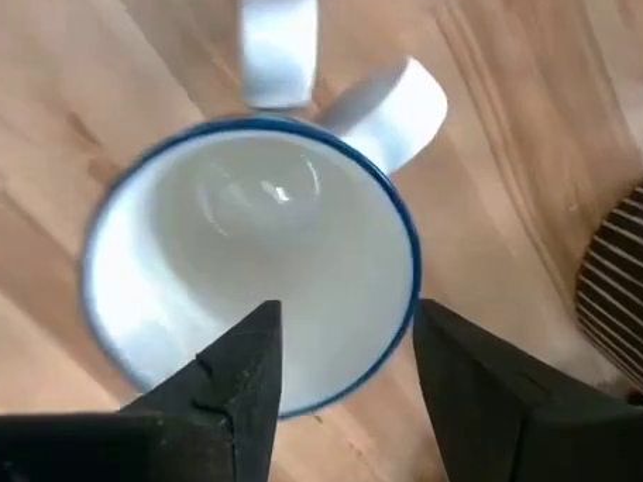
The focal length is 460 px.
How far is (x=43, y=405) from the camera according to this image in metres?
0.242

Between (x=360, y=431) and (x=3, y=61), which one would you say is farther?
(x=360, y=431)

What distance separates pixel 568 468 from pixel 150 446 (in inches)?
1.87

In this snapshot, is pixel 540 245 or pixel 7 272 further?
pixel 540 245

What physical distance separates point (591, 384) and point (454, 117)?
18.7 cm

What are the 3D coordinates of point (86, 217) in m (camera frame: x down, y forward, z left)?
(-0.011, 0.209, 0.109)

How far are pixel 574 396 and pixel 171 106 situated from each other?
185 mm

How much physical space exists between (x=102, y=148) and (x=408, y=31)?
5.63 inches

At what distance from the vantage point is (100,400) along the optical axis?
0.245 m

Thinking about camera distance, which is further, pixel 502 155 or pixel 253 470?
pixel 502 155

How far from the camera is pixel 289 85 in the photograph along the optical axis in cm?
11.1

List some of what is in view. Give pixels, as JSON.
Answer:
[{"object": "blue-rimmed mug", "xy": [258, 255]}]

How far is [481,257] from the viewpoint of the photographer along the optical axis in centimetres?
24.0

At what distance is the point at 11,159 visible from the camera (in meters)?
0.197

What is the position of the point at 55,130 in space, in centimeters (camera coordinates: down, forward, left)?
(-4.8, 19.5, 11.5)

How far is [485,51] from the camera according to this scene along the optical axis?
20.4 centimetres

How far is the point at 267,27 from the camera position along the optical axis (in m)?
0.103

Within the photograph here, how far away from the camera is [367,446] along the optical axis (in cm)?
27.7
